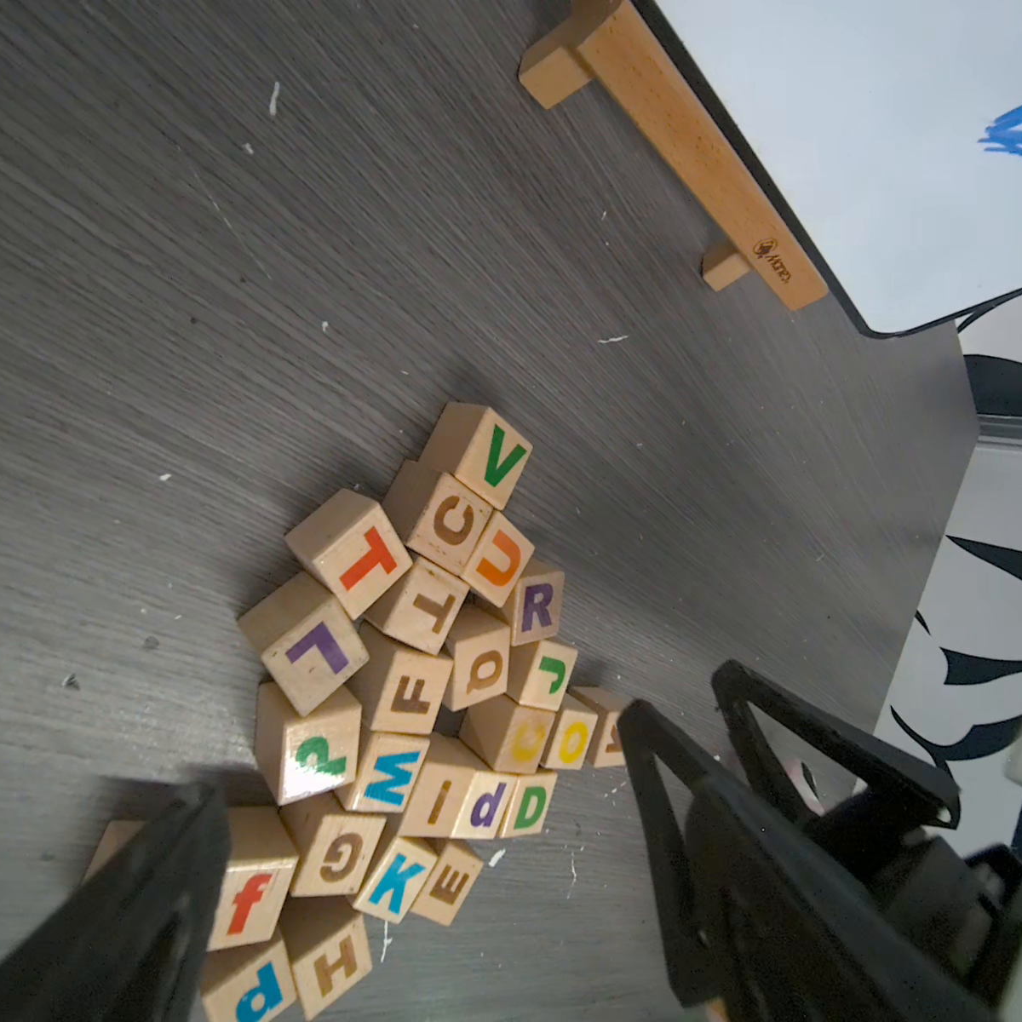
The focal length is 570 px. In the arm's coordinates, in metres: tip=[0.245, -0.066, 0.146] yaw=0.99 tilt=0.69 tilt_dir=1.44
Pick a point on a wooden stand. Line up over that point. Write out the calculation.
Wooden stand: at (605, 44)
Going straight down, the gripper lands at: (216, 594)
Offset right in the picture ≈ 0.127 m
Offset up in the picture ≈ 0.173 m
Picture right, in the arm's axes = (cos(yaw), sin(yaw)) = (cos(0.99), sin(0.99)) = (0.549, 0.836)
Picture up, in the arm's axes = (-sin(yaw), cos(yaw)) = (-0.836, 0.549)
Move = offset right · picture right + offset up · picture up = 0.127 · (0.549, 0.836) + 0.173 · (-0.836, 0.549) = (-0.075, 0.201) m
New position = tip + move = (0.245, -0.066) + (-0.075, 0.201) = (0.170, 0.135) m
Distance to move = √((-0.075)² + 0.201²) = 0.215 m
Lined up before the move (within 0.02 m)? 0.215 ≥ 0.02, so no
